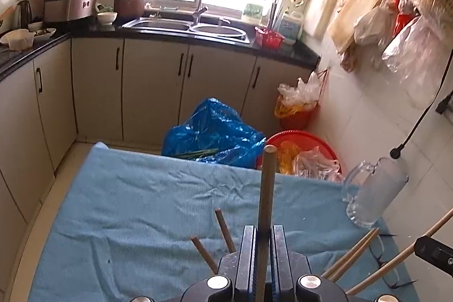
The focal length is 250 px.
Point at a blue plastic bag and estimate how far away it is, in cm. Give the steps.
Position in the image: (215, 134)
Edges: (179, 125), (265, 139)
Apparent size = sqrt((265 - 179)^2 + (139 - 125)^2) = 87 px
Actual size: about 28.5 cm
Distance from the camera = focal length * actual size / apparent size = 250 * 28.5 / 87 = 81.9 cm
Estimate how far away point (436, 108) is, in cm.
53.7
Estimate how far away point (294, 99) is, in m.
1.173
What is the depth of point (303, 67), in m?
1.314
